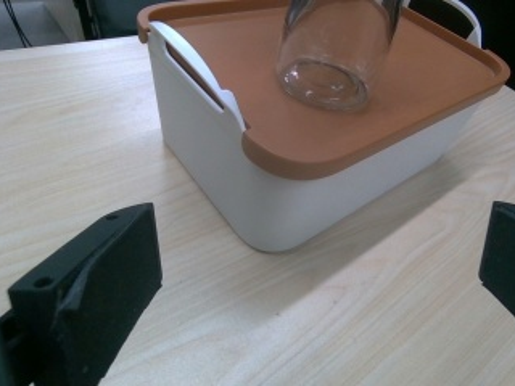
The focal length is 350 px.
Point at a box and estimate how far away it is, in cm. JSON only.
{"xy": [298, 188], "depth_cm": 18.7}
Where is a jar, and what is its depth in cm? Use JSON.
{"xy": [333, 53], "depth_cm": 19.4}
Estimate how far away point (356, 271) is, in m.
0.25
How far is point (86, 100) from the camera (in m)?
0.31
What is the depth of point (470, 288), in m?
0.25
